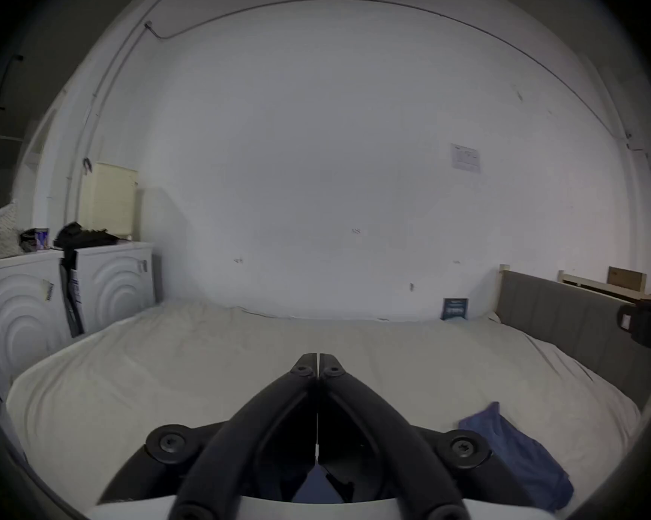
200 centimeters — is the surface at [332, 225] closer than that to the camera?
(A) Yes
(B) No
A
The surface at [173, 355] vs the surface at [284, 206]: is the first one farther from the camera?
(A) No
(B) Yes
A
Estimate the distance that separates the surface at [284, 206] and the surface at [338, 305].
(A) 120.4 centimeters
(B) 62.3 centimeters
B
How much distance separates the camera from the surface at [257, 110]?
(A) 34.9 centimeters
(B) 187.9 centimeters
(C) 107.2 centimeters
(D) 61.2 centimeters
C
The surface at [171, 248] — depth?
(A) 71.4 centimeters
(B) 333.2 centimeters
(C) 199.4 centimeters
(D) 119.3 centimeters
D
